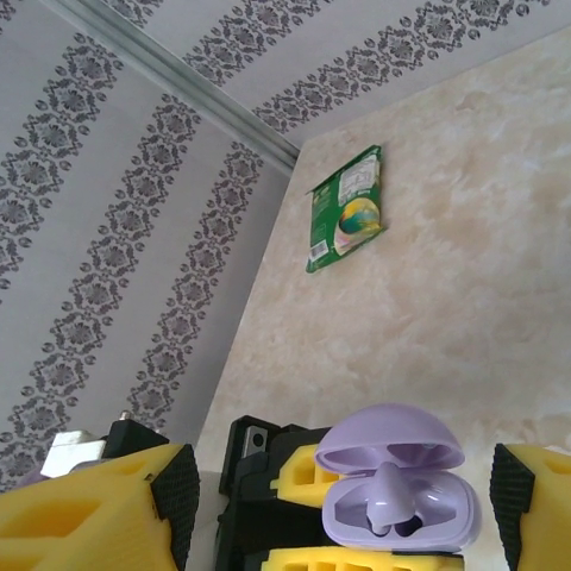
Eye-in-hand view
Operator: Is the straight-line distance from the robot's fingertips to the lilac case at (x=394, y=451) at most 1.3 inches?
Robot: no
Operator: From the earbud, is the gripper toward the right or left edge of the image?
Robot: left
